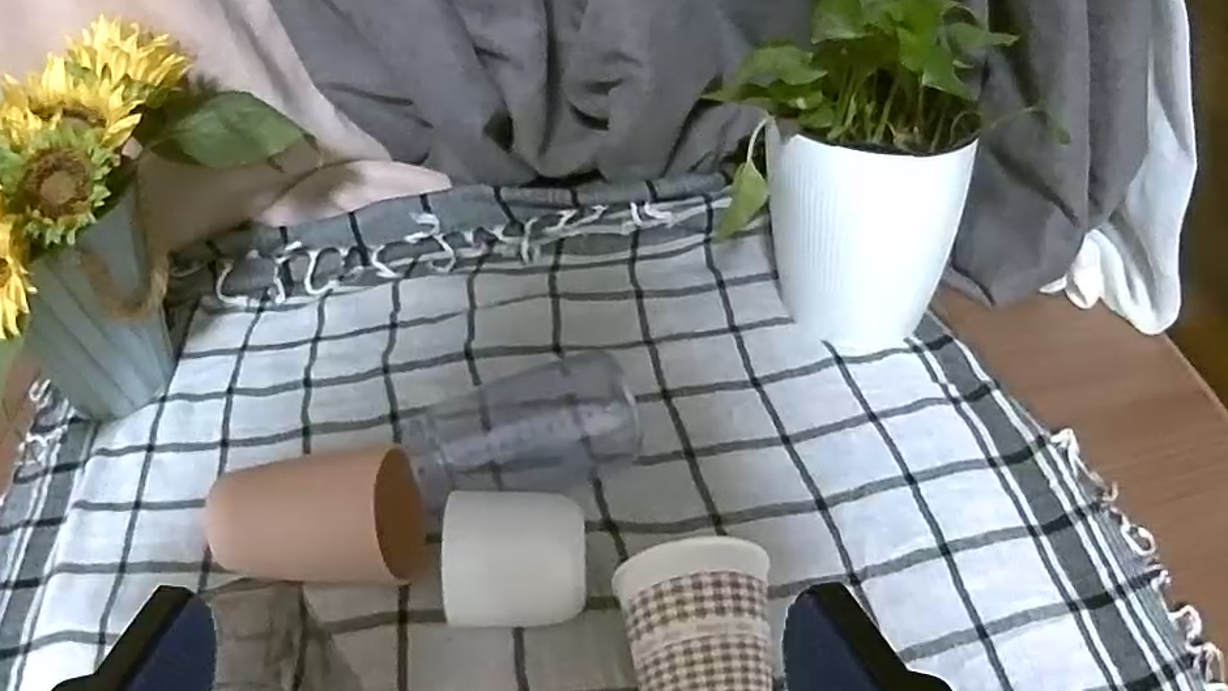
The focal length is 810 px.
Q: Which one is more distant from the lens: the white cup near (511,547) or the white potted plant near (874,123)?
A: The white potted plant is further.
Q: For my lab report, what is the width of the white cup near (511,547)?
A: That'd be about 6.6 centimetres.
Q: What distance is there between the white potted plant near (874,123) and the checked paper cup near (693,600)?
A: I get 33.0 centimetres.
